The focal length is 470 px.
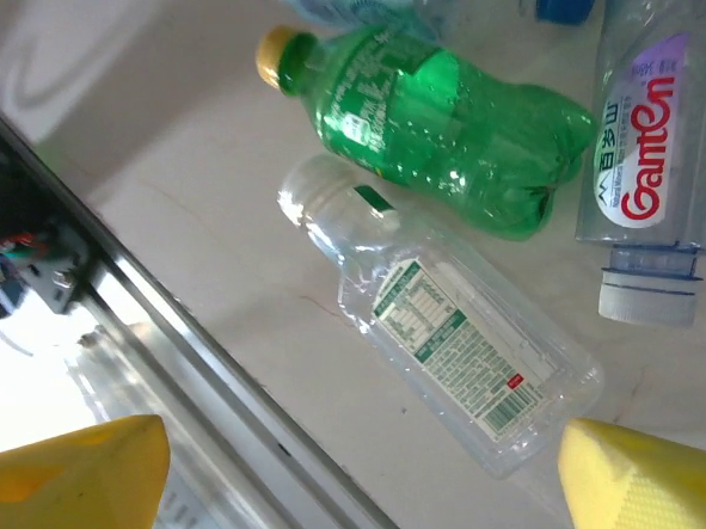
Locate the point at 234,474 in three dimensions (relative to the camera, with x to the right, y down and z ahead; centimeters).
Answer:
(-7.7, 13.7, 30.3)

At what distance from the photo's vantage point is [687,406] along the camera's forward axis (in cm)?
19.5

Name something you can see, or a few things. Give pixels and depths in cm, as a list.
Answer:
- green label [455, 357]: 17.8 cm

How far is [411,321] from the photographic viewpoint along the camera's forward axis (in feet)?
0.614

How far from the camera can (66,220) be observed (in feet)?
1.189

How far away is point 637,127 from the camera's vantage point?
0.158m

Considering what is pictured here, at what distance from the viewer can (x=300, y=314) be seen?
0.278 m

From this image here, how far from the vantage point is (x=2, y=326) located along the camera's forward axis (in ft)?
1.362

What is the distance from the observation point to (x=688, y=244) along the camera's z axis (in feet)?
0.501

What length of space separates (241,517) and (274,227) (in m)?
0.189

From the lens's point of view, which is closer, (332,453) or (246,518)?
(332,453)

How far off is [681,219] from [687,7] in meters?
0.070

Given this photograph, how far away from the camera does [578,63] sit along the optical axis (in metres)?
0.212

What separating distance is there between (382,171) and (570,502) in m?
0.150

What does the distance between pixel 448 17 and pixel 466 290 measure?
0.120 meters

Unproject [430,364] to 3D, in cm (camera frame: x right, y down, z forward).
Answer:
(3.1, 3.9, 18.4)

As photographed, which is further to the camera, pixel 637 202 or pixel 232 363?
pixel 232 363

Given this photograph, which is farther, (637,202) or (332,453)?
(332,453)
